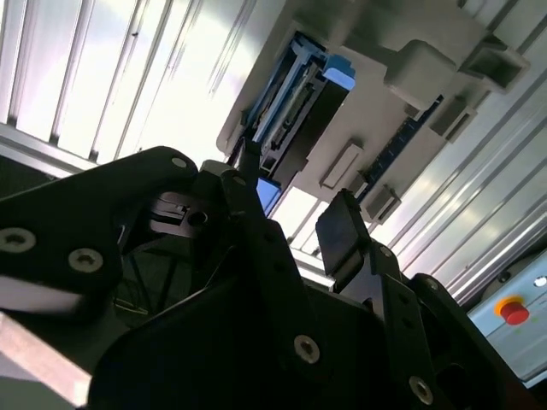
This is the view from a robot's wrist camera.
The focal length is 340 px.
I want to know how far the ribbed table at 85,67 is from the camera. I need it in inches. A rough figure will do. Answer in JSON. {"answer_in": 12}
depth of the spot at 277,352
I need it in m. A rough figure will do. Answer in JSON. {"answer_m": 0.06}
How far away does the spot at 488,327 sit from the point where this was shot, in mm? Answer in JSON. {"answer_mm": 457}
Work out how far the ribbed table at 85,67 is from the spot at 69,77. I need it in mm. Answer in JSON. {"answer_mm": 19}
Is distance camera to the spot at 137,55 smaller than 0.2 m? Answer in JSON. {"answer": false}
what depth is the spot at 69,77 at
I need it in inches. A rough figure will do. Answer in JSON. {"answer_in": 12}
